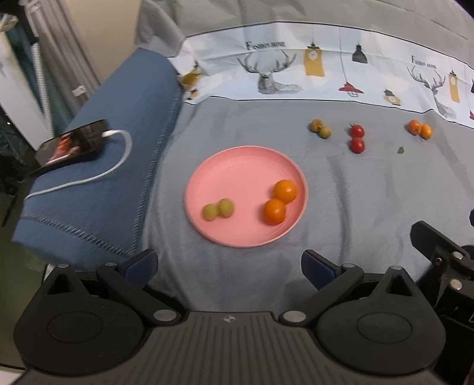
Which object, the pink plate located at (244,174) or the small orange fruit located at (274,209), has the smaller real-world dimensions?
=> small orange fruit
Which way, closer to the camera or farther from it, must the blue cushion located at (88,225) be carried to arrive at the pink plate located at (244,174)?
=> farther
To get to the phone, what vertical direction in the photo does the small orange fruit located at (274,209) need to move in?
=> up
